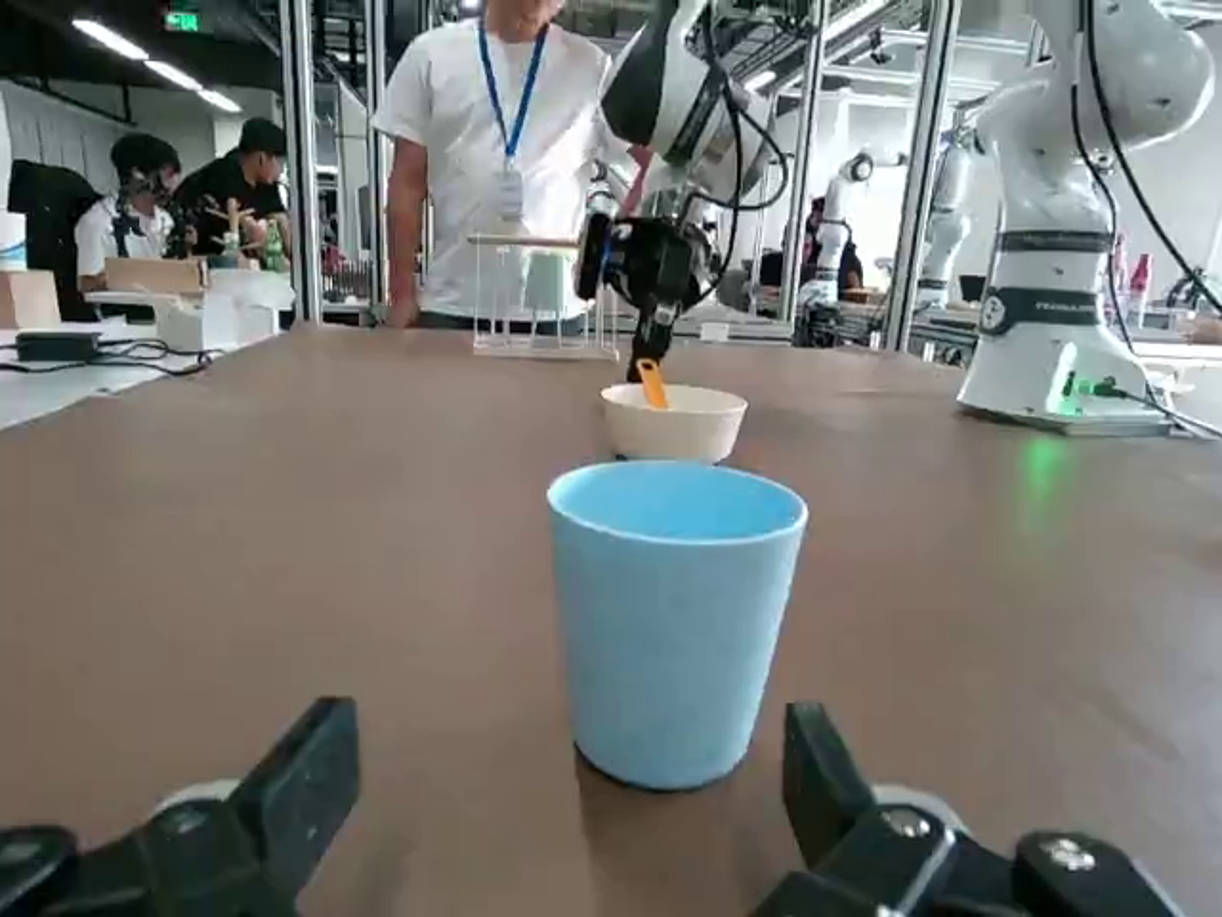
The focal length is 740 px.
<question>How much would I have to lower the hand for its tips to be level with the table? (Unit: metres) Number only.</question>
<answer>0.061</answer>
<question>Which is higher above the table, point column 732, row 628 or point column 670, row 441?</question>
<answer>point column 732, row 628</answer>
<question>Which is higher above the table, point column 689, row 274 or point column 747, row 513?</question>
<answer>point column 689, row 274</answer>
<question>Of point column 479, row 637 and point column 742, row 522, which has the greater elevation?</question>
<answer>point column 742, row 522</answer>
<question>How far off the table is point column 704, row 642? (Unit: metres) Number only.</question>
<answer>0.056</answer>
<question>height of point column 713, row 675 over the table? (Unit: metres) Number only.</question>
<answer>0.044</answer>
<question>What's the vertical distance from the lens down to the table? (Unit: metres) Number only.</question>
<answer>0.153</answer>
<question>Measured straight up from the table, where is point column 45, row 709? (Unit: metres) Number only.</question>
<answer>0.000</answer>
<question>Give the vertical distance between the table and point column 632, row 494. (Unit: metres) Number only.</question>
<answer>0.077</answer>
